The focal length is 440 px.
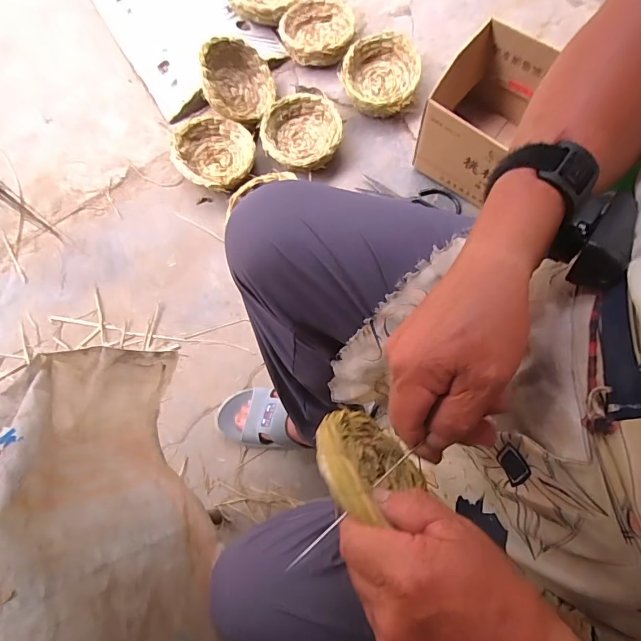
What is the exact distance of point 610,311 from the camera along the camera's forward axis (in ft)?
0.881

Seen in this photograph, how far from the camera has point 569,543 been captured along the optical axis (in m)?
0.278

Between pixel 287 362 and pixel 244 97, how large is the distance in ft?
2.620

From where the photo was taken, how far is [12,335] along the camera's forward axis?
3.250 feet

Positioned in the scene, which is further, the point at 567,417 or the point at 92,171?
the point at 92,171

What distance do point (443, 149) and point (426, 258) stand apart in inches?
22.67

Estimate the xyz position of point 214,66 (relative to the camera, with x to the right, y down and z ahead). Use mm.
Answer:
(-227, -550, 1068)

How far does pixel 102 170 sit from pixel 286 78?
1.621 ft

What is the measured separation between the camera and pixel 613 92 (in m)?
0.290

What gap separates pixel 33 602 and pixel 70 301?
31.53 inches

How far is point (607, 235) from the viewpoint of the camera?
296mm

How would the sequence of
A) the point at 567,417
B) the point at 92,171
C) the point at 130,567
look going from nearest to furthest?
the point at 567,417, the point at 130,567, the point at 92,171

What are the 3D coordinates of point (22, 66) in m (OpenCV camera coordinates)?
(-0.762, -0.638, 1.286)

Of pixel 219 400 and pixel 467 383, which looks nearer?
pixel 467 383

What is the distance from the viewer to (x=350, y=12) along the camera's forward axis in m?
1.163

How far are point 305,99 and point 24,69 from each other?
77.5 centimetres

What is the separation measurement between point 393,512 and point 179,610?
13.05 inches

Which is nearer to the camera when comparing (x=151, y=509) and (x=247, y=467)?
(x=151, y=509)

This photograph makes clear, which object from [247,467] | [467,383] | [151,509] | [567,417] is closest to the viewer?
[467,383]

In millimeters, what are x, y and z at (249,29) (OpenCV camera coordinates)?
(-167, -708, 1204)

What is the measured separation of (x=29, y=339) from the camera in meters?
0.982

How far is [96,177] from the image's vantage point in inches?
44.24

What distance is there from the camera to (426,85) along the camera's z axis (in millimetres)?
1081
